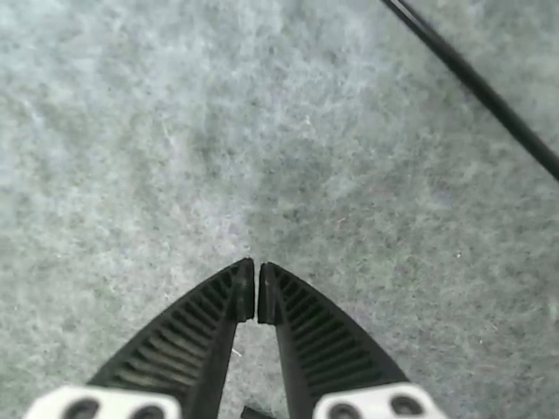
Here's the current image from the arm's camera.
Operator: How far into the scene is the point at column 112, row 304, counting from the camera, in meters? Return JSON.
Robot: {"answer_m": 0.136}
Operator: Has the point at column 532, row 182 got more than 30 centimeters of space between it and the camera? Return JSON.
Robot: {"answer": false}
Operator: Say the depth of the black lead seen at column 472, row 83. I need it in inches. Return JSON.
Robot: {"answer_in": 4.7}
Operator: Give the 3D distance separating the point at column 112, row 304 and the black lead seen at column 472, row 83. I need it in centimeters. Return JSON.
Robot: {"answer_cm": 13.5}
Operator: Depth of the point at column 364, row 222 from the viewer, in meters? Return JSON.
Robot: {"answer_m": 0.130}
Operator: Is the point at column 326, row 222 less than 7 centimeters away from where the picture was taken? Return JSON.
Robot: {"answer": false}
